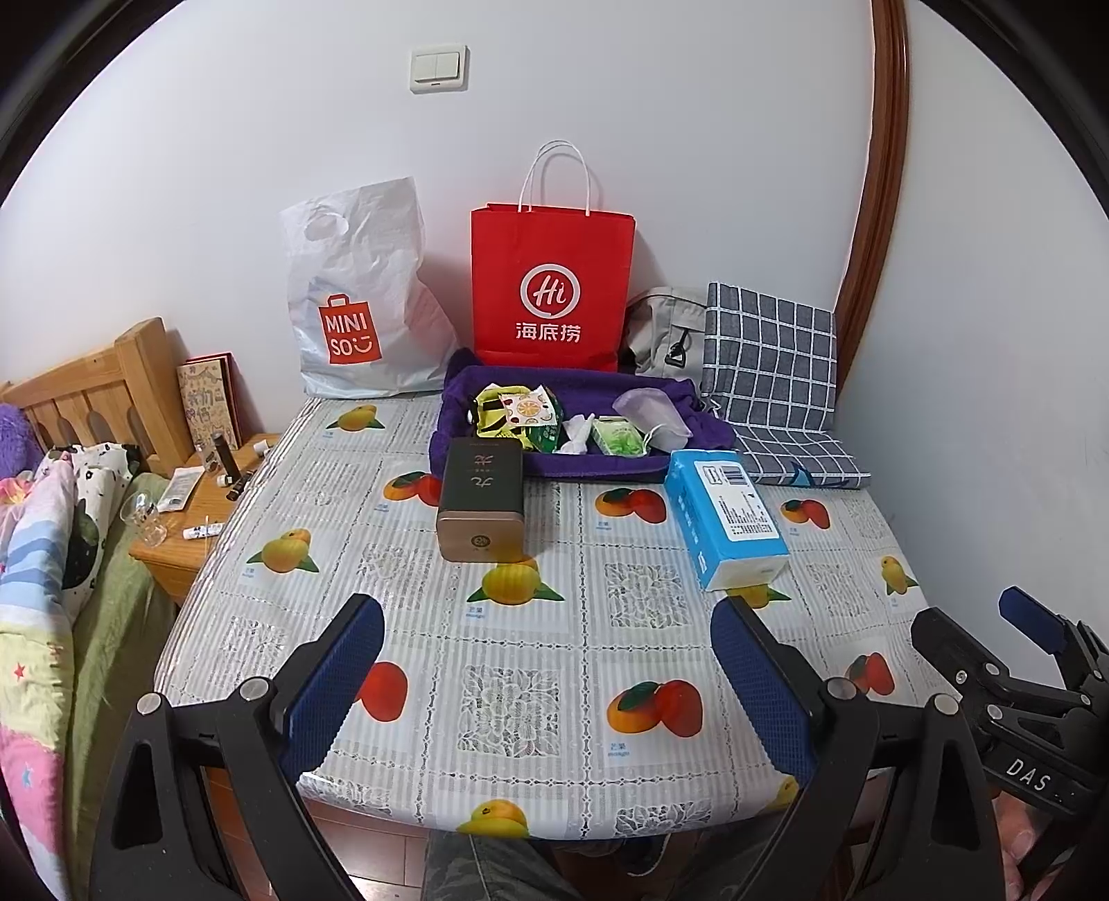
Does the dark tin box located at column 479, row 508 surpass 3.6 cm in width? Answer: Yes.
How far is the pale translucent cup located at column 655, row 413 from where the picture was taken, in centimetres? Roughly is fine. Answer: Depth: 54 cm.
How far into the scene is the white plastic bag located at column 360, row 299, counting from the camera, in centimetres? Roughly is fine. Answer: Close to 47 cm.
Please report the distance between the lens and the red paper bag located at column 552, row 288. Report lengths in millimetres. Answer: Looks like 566 mm.
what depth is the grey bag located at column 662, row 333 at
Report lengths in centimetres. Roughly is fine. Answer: 63 cm.
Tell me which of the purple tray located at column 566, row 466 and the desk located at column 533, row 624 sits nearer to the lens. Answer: Looks like the desk.
